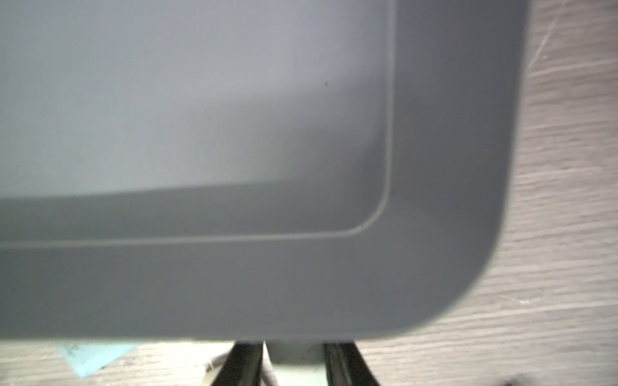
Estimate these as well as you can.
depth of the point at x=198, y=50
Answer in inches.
3
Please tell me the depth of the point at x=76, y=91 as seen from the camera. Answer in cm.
8
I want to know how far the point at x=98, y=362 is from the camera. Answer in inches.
4
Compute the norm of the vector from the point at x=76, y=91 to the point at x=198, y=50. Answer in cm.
5
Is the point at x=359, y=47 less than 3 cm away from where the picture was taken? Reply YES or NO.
NO.
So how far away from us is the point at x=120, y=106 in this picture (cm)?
8
